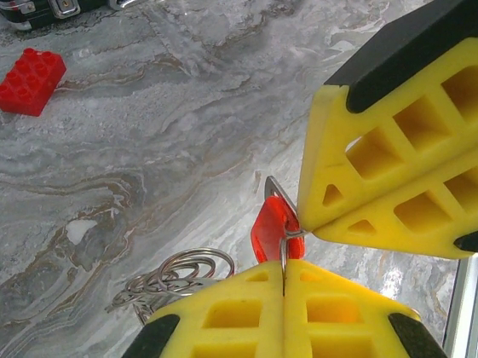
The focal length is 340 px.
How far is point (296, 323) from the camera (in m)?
0.061
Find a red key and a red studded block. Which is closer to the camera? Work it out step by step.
Red key: pixel (275, 215), depth ≈ 10.4 cm
Red studded block: pixel (27, 87), depth ≈ 29.7 cm
Compare the depths: 10.4 < 29.7
Closer to the camera: red key
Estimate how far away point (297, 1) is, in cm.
47.7
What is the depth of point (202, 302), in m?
0.069
